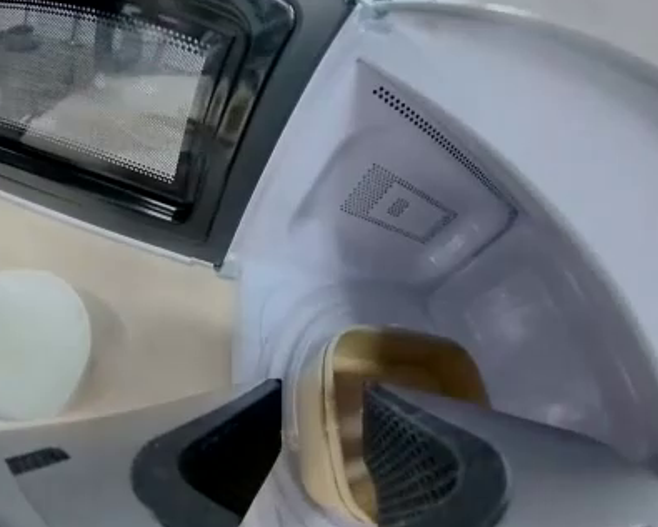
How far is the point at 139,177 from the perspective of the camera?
18.5 centimetres

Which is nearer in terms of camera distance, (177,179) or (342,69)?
(342,69)

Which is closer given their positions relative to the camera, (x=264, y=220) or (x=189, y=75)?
(x=189, y=75)

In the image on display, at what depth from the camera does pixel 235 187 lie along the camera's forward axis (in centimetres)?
19.5

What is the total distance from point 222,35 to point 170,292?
0.224 m

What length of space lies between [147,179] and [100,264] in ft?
0.319

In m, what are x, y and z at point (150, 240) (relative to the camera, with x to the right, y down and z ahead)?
(-0.182, -0.023, 0.225)

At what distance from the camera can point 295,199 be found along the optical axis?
0.708 ft

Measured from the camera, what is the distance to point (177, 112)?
0.154m

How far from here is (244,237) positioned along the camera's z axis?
0.238m

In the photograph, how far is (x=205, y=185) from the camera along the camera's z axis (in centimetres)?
19.2

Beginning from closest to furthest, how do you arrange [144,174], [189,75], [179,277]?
[189,75]
[144,174]
[179,277]

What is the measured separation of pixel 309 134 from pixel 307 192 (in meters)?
0.052

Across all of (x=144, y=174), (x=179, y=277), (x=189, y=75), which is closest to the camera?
(x=189, y=75)

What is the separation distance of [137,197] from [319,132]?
17.4 cm

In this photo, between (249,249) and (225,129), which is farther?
(249,249)

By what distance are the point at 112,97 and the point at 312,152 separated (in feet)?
0.542

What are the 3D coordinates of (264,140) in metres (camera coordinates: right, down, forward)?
(-0.047, -0.090, 0.171)

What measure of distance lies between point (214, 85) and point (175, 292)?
190mm

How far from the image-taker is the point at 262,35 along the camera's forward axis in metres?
0.122

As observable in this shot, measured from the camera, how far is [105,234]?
207 mm

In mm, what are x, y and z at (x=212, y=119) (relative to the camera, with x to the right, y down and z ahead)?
(-84, -105, 159)

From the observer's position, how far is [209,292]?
249mm
